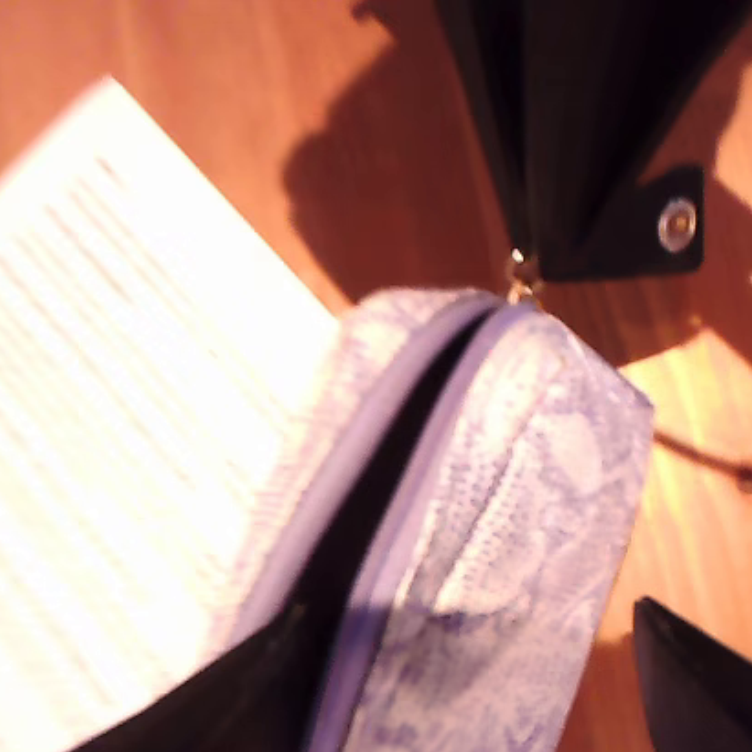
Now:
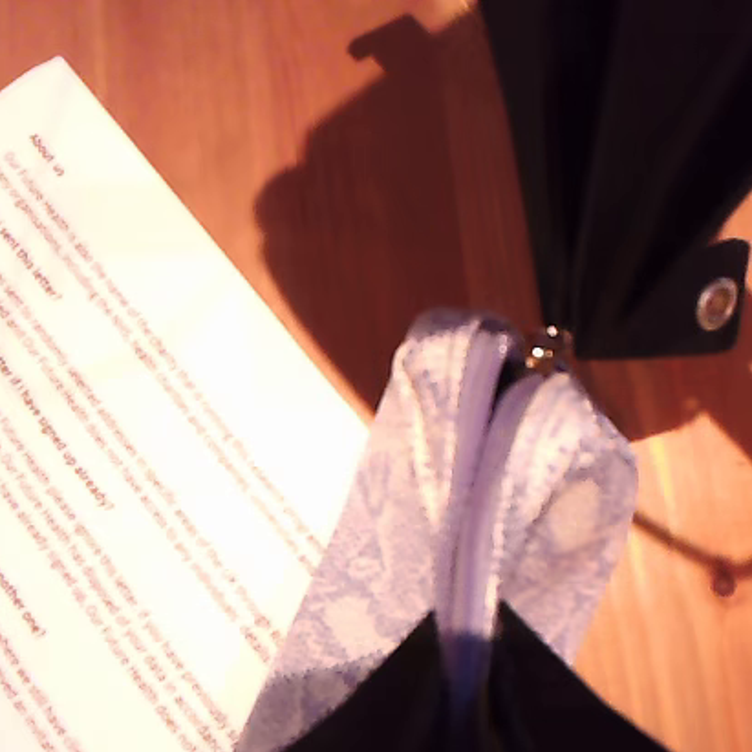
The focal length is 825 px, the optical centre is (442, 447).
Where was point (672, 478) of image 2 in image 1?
[692, 388]
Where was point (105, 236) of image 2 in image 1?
[157, 223]
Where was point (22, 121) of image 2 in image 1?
[75, 127]
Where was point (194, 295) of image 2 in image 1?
[240, 267]
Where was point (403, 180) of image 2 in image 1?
[417, 137]
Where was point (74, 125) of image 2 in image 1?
[119, 125]
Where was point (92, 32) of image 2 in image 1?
[125, 36]
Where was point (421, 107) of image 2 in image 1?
[428, 64]
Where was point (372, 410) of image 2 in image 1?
hidden
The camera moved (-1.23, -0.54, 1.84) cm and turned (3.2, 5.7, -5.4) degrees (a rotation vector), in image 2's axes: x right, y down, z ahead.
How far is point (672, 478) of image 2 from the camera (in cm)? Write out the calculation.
Same point in image 1: (692, 388)
Lens distortion: small
Without the rotation = (692, 388) rotated by (-3.2, -5.7, 5.4) degrees = (607, 454)
Disparity in x = 607 − 672 = -65 px
Pixels from centre = 607 − 442 = 165 px
Depth = (focal length × move right − pixels from centre × move ahead) ÷ disparity = (825 × (-1.23) − 165 × 1.84) ÷ (-65) = (-1014.75 − 303.6) ÷ (-65) = -1318.35 ÷ (-65) = 20.3 cm
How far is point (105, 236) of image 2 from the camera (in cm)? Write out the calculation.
Same point in image 1: (157, 223)
Lens distortion: small
Without the rotation = (157, 223) rotated by (-3.2, -5.7, 5.4) degrees = (88, 234)
Disparity in x = 88 − 105 = -17 px
Pixels from centre = 88 − 442 = -354 px
Depth = (focal length × move right − pixels from centre × move ahead) ÷ disparity = (825 × (-1.23) − (-354) × 1.84) ÷ (-17) = (-1014.75 − (-651.36)) ÷ (-17) = -363.39 ÷ (-17) = 21.4 cm
